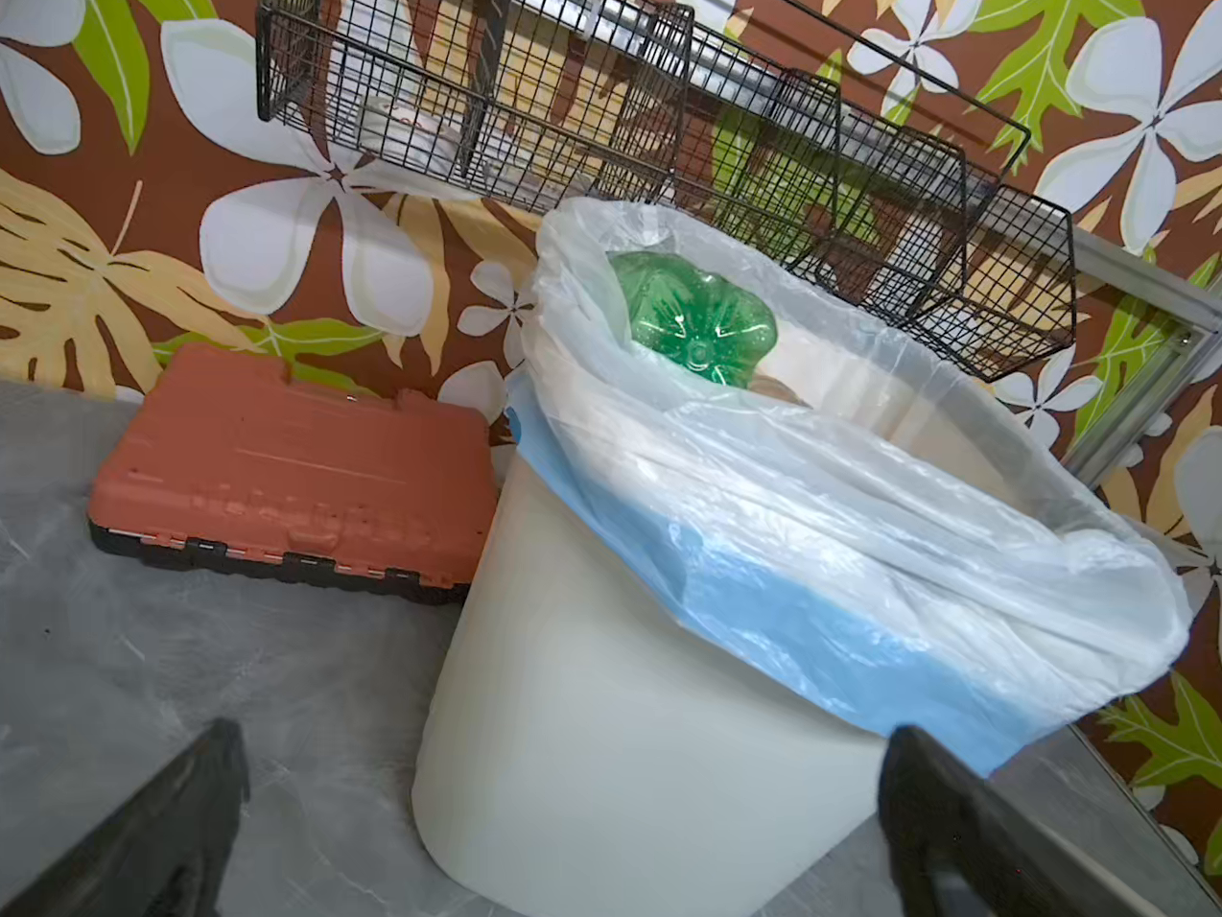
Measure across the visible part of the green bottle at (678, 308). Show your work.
Real span ~ 5.8 cm
Edges: (615, 273), (764, 356)
Apparent span = sqrt((764 - 615)**2 + (356 - 273)**2) = 171 px
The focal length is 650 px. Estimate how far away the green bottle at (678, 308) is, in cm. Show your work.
Distance from the camera = focal length * real span / apparent span = 650 * 5.8 / 171 = 22.0 cm
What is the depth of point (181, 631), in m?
0.394
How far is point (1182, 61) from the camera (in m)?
0.554
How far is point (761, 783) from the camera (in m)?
0.256
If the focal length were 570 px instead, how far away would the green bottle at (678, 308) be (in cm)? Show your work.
Distance from the camera = focal length * real span / apparent span = 570 * 5.8 / 171 = 19.3 cm
